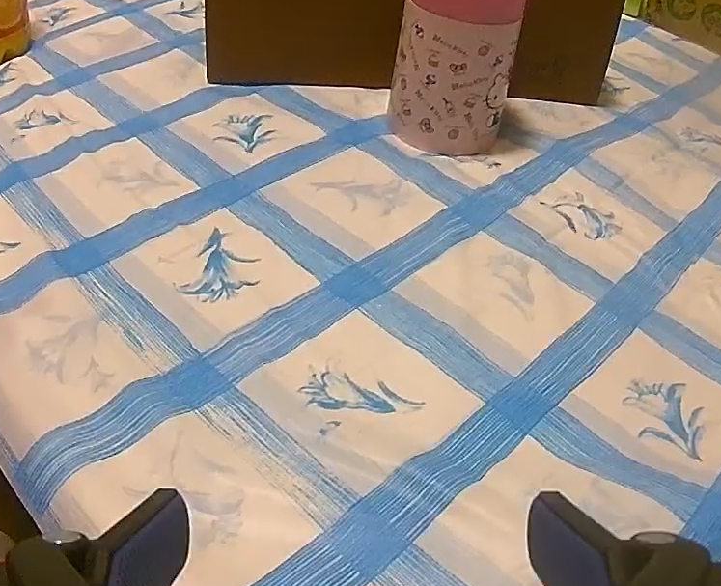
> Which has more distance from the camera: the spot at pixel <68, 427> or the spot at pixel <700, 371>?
spot at pixel <700, 371>
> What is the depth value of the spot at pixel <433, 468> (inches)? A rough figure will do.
12
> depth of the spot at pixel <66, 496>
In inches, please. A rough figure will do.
11
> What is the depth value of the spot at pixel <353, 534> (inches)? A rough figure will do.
11
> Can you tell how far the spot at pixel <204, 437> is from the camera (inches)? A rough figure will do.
12
